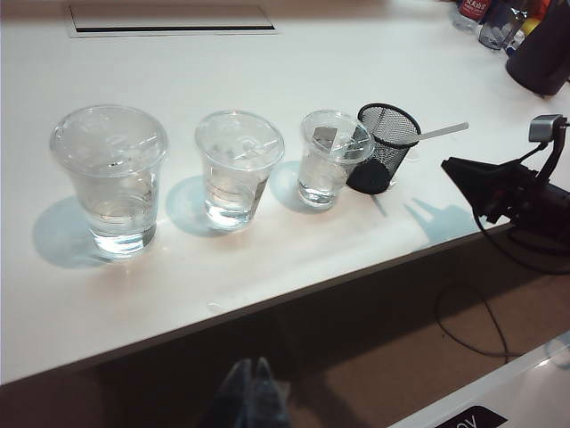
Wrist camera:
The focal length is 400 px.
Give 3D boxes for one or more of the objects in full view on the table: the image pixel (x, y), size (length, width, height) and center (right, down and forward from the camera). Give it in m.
1. clear plastic cup: [112, 156]; [0.090, 0.081, 0.151]; [-0.168, -0.021, 0.416] m
2. clear plastic cup: [240, 150]; [0.088, 0.079, 0.125]; [-0.061, -0.041, 0.479] m

